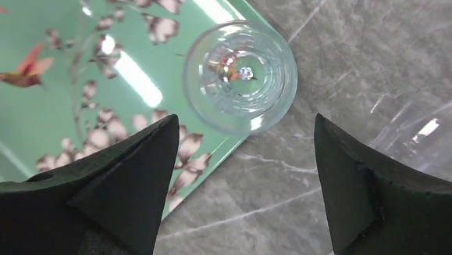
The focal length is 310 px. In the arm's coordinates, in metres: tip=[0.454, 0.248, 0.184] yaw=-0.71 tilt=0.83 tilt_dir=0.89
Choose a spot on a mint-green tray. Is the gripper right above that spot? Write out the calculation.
Mint-green tray: at (63, 120)
Spot straight below the gripper: (257, 96)
Offset right in the picture ≈ -0.205 m
Offset up in the picture ≈ -0.026 m
Picture right, in the arm's axes = (cos(yaw), sin(yaw)) = (cos(-0.71), sin(-0.71)) = (0.758, -0.652)
Picture up, in the arm's axes = (-sin(yaw), cos(yaw)) = (0.652, 0.758)
Move = offset right * picture right + offset up * picture up = -0.205 * (0.758, -0.652) + (-0.026) * (0.652, 0.758) = (-0.172, 0.114) m
New position = tip + move = (0.454, 0.248) + (-0.172, 0.114) = (0.282, 0.362) m
Distance to move = sqrt((-0.172)^2 + 0.114^2) = 0.206 m
Lined up (within 0.02 m)? 0.206 >= 0.02, so no
